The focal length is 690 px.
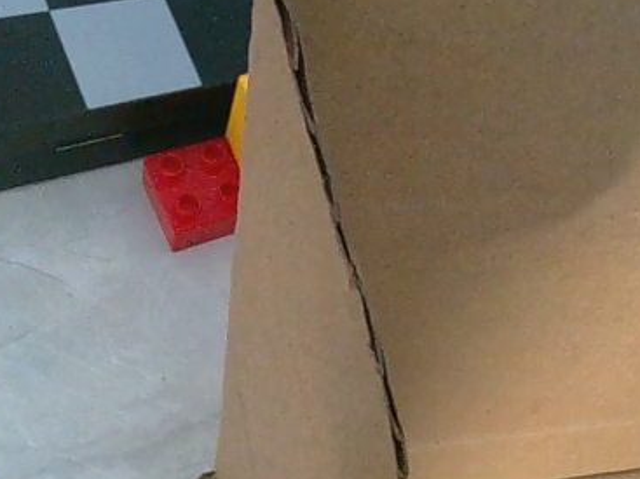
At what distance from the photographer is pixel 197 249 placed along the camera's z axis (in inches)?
10.52

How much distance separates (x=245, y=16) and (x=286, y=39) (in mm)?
193

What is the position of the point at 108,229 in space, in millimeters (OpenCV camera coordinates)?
(-78, -3, 262)

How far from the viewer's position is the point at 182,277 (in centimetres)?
26.1

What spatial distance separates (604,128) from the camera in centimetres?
10.8

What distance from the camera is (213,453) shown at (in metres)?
0.238

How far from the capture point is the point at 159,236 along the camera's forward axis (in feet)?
0.872

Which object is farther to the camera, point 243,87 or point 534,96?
point 243,87

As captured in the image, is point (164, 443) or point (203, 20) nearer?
point (164, 443)

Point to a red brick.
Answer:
(192, 194)

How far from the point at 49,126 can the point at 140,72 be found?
0.036m

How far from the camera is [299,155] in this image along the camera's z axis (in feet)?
0.286

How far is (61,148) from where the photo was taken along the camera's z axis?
24.6 centimetres

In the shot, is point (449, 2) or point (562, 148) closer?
point (449, 2)

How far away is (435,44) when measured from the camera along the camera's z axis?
9.1 centimetres

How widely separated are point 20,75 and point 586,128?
0.190 m

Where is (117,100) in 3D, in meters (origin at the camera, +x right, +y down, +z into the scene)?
(-0.067, -0.046, 0.238)

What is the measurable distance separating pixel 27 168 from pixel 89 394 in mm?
83
